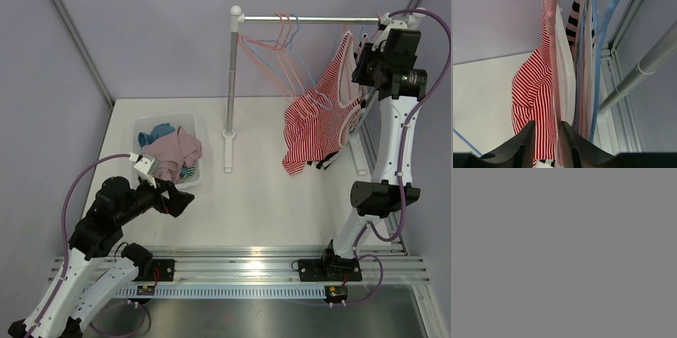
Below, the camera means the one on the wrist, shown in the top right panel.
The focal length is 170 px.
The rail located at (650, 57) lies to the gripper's right.
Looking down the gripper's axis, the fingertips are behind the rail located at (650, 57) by 7cm.
